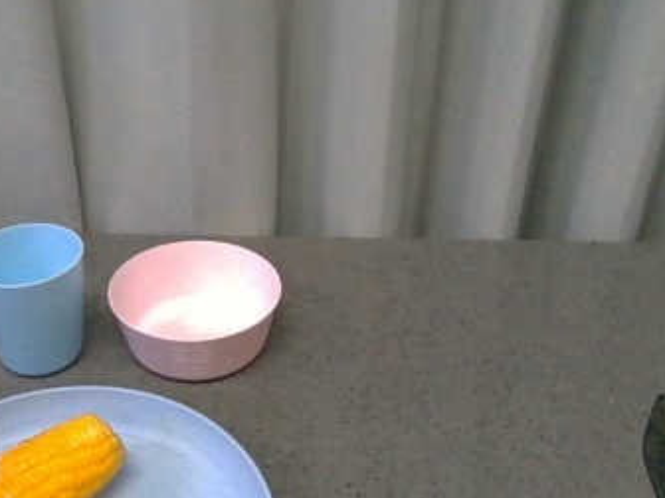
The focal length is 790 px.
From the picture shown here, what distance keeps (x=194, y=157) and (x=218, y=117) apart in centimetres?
4.1

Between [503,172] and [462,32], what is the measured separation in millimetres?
124

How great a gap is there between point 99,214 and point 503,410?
0.39 m

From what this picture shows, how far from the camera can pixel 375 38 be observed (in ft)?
2.02

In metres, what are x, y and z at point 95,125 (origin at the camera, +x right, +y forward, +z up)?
(-0.199, 0.644, 0.104)

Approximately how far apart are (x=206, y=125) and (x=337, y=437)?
0.913 feet

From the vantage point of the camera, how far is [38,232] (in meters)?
0.53

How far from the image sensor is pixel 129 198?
0.68 metres

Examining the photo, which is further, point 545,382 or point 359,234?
point 359,234

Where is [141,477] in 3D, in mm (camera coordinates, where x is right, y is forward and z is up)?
(-108, 439, -130)

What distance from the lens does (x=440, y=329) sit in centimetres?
59.3

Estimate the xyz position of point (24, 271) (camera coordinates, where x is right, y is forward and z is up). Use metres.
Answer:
(-0.214, 0.529, -0.016)

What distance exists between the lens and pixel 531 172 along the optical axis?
2.359 feet

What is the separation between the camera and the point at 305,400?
1.692 feet

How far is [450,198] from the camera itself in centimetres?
72.7

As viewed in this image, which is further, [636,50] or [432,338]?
[636,50]

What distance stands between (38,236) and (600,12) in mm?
466

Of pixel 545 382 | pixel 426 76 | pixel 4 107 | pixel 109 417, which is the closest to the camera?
pixel 109 417

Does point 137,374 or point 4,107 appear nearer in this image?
point 137,374

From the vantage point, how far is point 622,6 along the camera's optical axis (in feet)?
2.07

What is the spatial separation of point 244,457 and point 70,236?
0.659 ft

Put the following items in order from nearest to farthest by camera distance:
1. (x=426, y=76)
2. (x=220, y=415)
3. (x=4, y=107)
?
1. (x=220, y=415)
2. (x=4, y=107)
3. (x=426, y=76)

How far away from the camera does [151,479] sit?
1.439 feet
